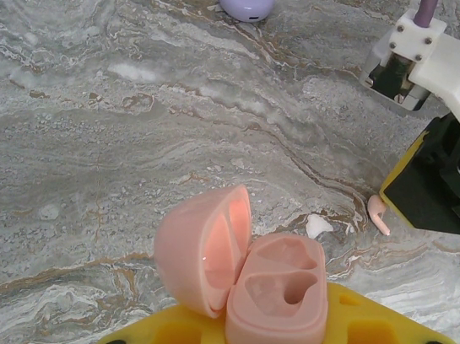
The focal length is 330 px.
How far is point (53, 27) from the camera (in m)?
0.239
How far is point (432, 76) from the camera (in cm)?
16.5
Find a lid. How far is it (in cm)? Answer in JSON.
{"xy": [202, 240], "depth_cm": 6.3}
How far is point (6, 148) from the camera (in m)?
0.207
